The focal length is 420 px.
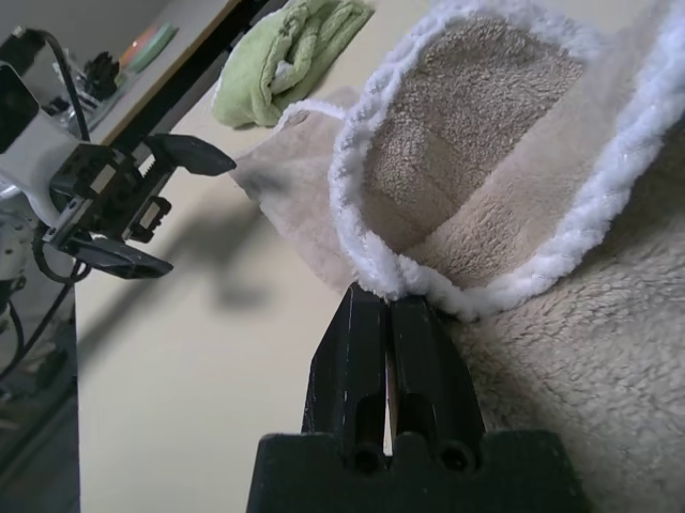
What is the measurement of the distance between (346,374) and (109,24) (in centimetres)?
204.3

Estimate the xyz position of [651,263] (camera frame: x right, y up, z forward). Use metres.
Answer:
(0.085, -0.002, 0.112)

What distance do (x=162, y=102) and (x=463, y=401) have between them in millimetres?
1155

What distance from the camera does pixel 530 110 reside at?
0.144 meters

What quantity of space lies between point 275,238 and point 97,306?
0.794 ft

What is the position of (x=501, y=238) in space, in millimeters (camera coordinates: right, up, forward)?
(54, 6, 137)

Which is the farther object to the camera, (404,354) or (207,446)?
(207,446)

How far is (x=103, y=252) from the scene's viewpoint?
24.4 centimetres

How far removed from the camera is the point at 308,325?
234mm

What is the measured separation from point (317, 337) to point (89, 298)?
33.9 centimetres

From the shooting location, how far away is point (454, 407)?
0.247 ft

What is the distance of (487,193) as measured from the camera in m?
0.145

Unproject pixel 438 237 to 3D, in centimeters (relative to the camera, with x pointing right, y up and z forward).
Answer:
(3.7, 0.7, 15.4)

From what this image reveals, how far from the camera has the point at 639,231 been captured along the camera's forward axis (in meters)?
0.116

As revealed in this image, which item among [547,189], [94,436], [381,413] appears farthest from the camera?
[94,436]

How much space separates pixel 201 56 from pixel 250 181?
2.995 ft

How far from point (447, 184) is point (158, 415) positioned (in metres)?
0.228

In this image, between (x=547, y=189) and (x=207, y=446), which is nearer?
(x=547, y=189)

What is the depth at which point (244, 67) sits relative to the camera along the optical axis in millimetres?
423

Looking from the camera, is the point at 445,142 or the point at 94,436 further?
the point at 94,436

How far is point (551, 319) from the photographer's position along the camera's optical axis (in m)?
0.117

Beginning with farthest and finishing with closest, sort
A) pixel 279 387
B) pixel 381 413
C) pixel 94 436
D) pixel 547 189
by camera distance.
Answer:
pixel 94 436, pixel 279 387, pixel 547 189, pixel 381 413

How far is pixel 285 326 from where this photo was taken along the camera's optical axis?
244 mm
